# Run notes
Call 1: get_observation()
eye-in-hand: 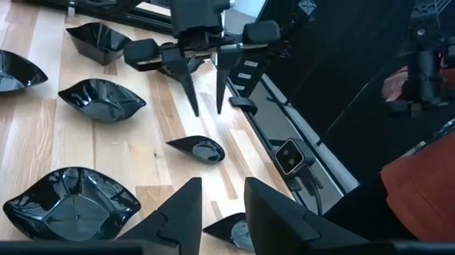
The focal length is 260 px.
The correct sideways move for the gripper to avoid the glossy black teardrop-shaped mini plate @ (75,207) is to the right.
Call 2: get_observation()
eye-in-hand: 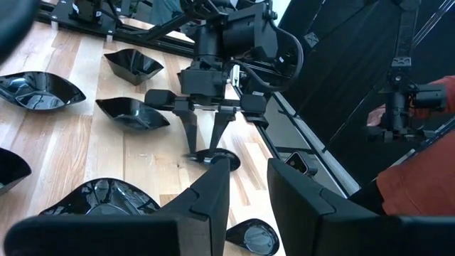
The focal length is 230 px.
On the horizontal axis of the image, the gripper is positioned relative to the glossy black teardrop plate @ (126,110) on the right.
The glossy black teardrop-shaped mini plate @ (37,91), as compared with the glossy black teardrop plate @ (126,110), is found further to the left in the image.
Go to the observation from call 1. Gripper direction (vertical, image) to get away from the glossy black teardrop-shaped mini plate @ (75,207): up.
